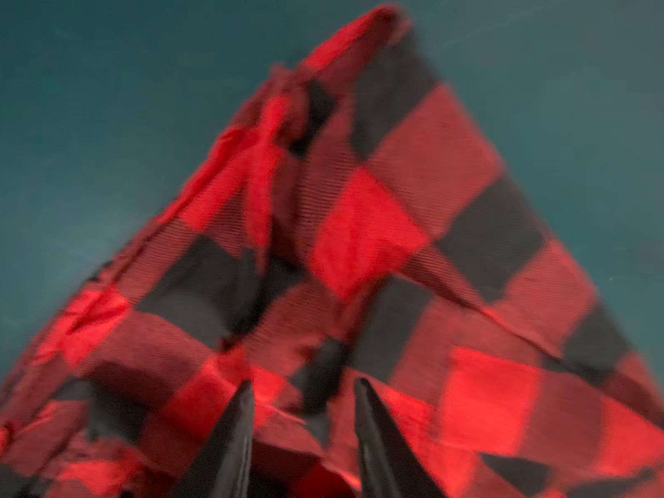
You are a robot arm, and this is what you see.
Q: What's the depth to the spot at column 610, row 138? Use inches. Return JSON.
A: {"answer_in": 5.2}
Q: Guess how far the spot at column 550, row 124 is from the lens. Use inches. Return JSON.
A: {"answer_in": 5.0}
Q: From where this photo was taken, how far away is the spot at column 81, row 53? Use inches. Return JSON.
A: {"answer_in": 3.4}
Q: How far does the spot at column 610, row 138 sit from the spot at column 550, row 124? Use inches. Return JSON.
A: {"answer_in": 1.2}
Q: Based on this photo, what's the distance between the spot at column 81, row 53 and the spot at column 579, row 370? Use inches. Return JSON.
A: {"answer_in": 10.0}
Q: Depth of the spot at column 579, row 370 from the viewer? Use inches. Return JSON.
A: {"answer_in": 6.2}
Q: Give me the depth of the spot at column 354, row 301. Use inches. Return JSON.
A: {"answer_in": 4.7}
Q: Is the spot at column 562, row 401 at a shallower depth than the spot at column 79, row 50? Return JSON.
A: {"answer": false}
